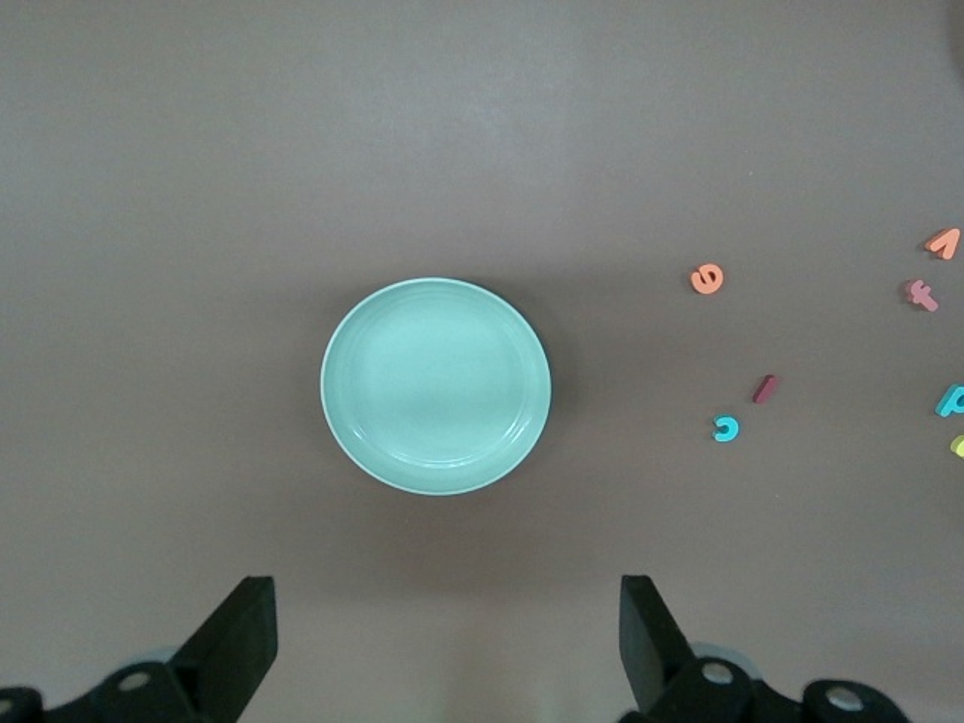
(1) Compared with the jaws, is the green plate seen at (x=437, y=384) on the left or the right? Use a full sentence.
Solution: To reach the green plate, the hand has to go left.
(2) how far forward along the approach axis is the green plate relative to the finger tips
Measure in inches. Roughly is fine. Use a full sentence.
Solution: Depth-wise, along the approach, the green plate lies in front of the fingers by 14 inches.
(3) Is it an upward or downward move in the gripper's image to point at the green plate? Use a full sentence.
Solution: Pointing the TCP at the green plate means moving it in the image up.
